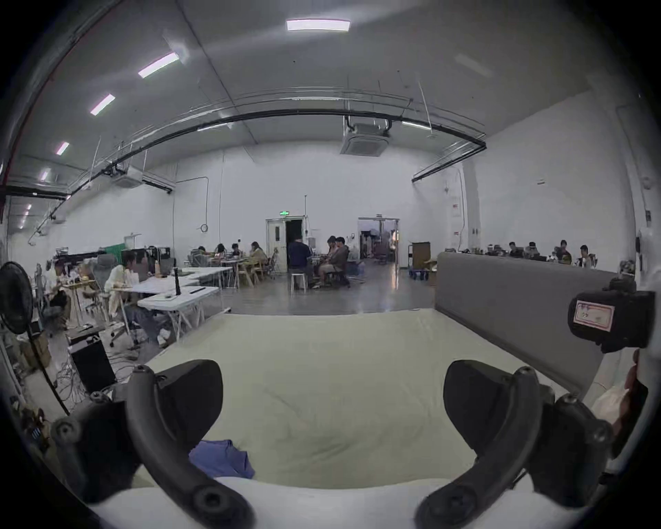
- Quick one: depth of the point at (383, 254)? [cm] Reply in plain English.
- The point at (383, 254) appears at a camera distance of 782.8 cm.
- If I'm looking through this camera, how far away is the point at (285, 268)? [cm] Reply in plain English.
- The point at (285, 268) sits 728.2 cm from the camera.
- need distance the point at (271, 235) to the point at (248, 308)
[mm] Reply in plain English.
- Straight-line distance, the point at (271, 235) to the point at (248, 308): 4362 mm.
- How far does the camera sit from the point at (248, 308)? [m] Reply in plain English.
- The point at (248, 308) has a depth from the camera of 3.199 m.
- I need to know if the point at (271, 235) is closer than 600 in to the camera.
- yes
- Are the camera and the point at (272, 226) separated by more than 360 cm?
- yes
